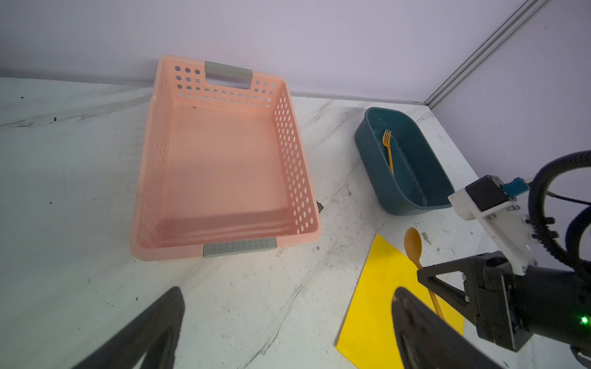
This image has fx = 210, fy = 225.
[INFO] fingertips → the pink basket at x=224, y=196: 0.263 meters
